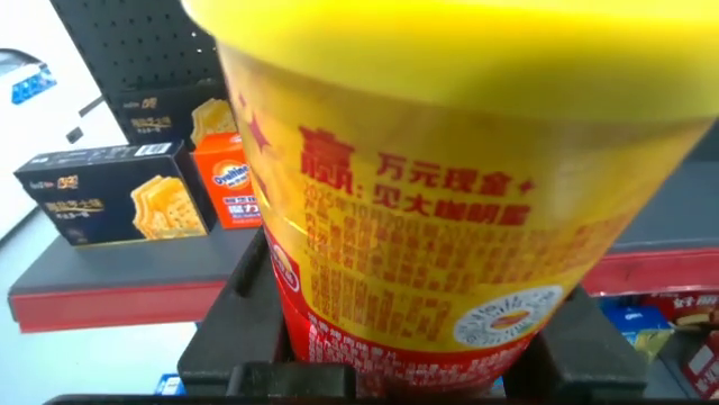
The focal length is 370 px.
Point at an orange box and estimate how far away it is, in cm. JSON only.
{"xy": [220, 161], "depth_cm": 35.6}
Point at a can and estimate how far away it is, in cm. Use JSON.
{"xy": [470, 129], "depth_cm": 3.7}
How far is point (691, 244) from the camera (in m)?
0.337
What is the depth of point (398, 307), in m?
0.058
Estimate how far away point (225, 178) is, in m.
0.367
